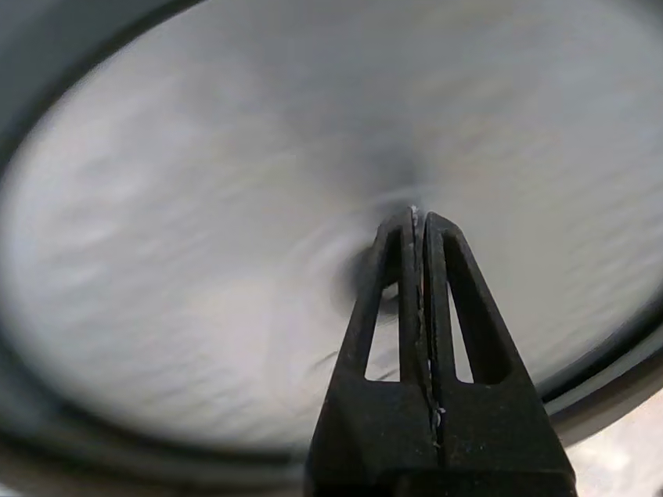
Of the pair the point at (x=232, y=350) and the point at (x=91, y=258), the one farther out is the point at (x=232, y=350).
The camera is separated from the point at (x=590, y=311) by 21.5 centimetres.
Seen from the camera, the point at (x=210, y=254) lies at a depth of 16.2 centimetres.
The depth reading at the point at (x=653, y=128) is 15.9 centimetres.
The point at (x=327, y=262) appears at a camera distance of 17.1 centimetres.
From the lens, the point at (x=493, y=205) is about 16.8 centimetres away.
